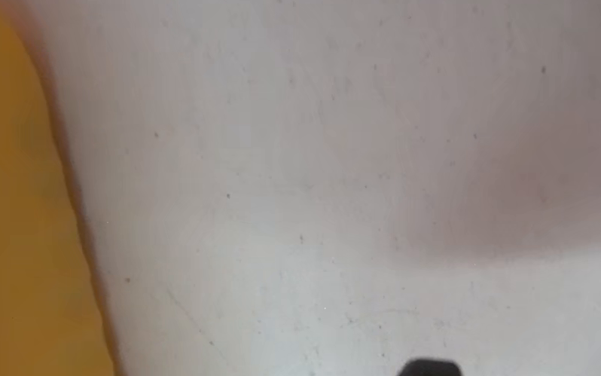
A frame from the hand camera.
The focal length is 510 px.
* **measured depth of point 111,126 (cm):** 17.5
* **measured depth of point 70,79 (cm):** 17.8
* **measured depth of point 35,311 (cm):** 15.2
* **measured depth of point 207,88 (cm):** 16.1
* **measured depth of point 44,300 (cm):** 15.5
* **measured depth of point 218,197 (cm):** 16.3
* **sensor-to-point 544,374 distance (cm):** 13.1
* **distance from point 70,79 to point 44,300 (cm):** 6.5
